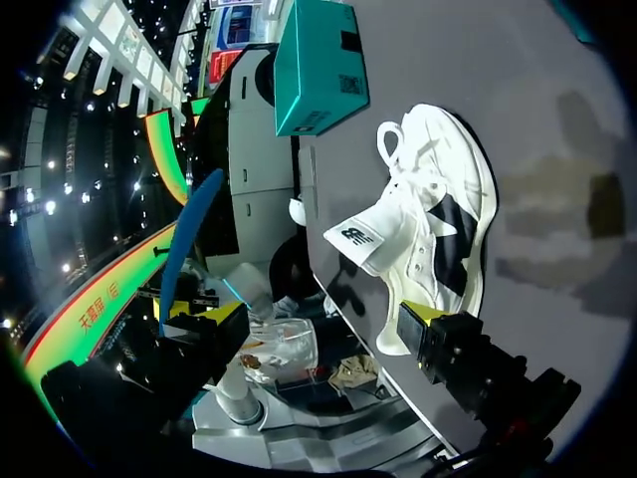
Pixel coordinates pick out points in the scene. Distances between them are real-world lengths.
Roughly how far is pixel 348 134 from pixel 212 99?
2.627m

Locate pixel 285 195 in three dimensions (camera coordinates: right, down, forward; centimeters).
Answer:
(-48.0, -42.5, 262.1)

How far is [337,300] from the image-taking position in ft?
2.427

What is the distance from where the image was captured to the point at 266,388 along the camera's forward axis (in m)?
0.585

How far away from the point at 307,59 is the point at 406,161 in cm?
28.9

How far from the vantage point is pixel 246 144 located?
231.3cm

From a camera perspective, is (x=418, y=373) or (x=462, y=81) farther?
(x=418, y=373)

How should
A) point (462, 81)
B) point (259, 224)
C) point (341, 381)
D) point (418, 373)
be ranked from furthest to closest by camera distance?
point (259, 224) → point (341, 381) → point (418, 373) → point (462, 81)

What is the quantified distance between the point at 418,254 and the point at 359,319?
470 millimetres

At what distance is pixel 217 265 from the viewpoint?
8.294ft

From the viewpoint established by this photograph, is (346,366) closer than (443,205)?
No

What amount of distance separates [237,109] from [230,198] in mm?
1152

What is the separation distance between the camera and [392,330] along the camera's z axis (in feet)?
0.703

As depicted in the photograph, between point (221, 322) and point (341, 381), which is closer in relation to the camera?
point (221, 322)

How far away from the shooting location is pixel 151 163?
4.184m

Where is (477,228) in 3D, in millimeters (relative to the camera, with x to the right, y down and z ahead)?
(156, -1, 173)

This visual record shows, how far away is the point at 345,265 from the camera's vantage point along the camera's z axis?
0.617 meters

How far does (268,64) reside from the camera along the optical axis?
212.1 cm

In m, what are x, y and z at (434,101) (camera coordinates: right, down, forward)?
(0.147, -0.170, 0.213)

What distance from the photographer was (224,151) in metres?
2.312

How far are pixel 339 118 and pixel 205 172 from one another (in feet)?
7.909

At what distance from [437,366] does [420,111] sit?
23.0 centimetres

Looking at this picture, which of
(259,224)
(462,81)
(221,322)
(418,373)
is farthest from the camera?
(259,224)
